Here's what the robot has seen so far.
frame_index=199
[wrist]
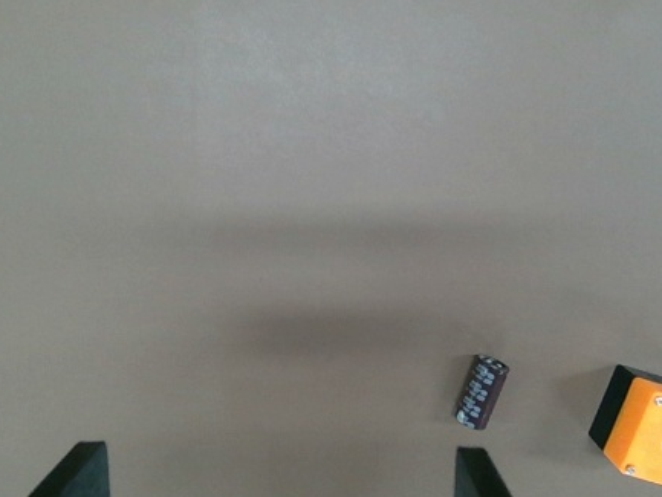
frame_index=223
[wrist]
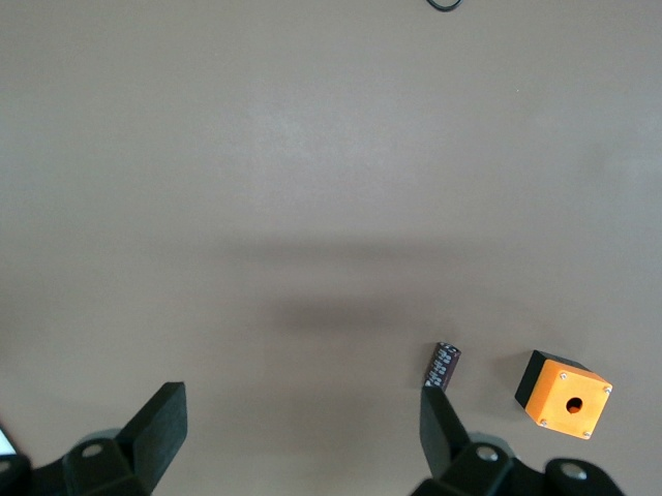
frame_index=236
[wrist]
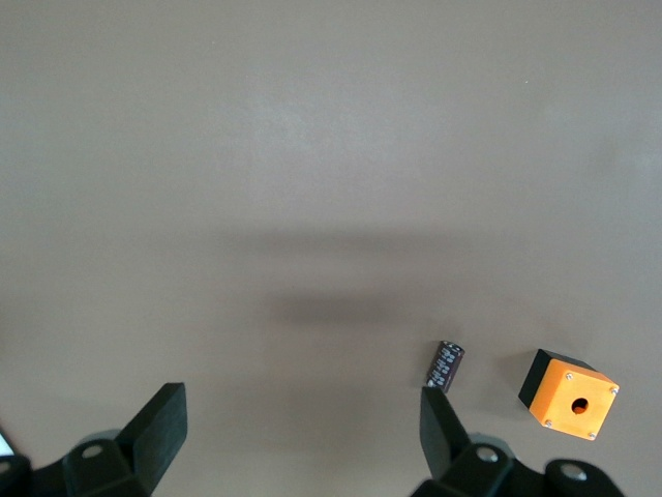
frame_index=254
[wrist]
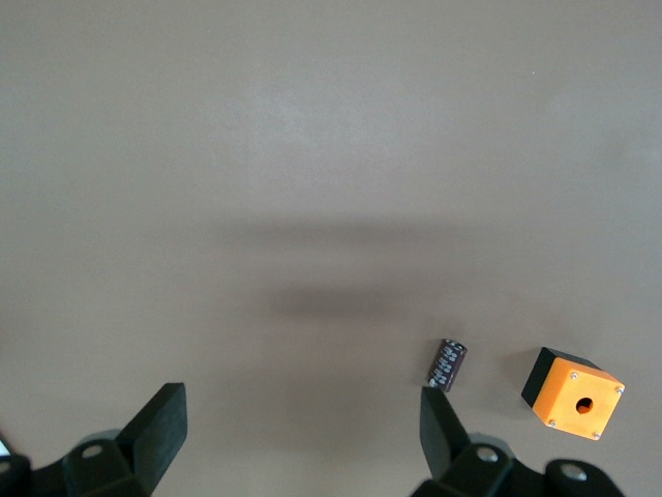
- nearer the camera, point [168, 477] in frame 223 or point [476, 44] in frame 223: point [476, 44] in frame 223
